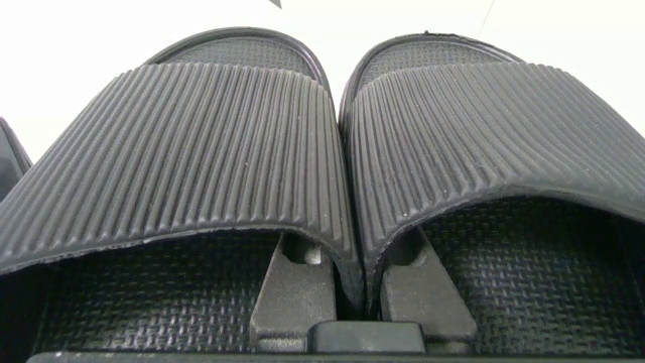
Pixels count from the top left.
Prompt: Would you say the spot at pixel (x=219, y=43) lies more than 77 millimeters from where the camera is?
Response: Yes.

